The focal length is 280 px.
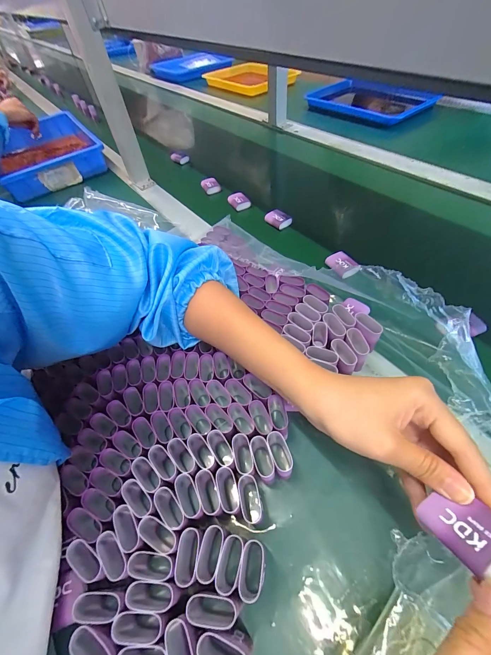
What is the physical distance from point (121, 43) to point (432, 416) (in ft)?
8.004

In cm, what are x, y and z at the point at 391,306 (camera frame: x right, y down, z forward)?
(17.6, -2.5, 34.1)

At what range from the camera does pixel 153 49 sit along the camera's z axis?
57.94 inches

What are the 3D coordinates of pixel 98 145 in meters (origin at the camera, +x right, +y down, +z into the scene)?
(-0.368, -0.456, 0.706)

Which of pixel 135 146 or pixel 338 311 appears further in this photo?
pixel 135 146

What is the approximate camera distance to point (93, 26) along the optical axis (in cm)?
49.5

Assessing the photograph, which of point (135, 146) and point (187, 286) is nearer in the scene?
point (187, 286)

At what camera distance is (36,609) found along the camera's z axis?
19.0 centimetres

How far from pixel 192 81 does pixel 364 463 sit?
62.70 inches

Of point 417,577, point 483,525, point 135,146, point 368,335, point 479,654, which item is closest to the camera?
point 479,654

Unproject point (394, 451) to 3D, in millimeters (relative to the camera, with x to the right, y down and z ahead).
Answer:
(94, 79, 179)

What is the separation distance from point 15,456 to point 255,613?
21.6 cm

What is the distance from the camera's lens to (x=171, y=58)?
55.58 inches

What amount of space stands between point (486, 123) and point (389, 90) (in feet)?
0.947

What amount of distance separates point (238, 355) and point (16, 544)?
0.202 metres

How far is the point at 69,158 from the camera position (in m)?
0.698

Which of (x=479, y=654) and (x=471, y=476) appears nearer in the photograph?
(x=479, y=654)

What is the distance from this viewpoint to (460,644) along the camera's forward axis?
5.13 inches

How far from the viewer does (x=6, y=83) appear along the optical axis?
135.6cm

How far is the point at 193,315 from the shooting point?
0.287m

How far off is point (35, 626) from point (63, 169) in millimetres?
796

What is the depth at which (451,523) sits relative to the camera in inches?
6.59

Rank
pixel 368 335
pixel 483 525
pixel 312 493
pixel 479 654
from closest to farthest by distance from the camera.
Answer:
pixel 479 654 → pixel 483 525 → pixel 312 493 → pixel 368 335
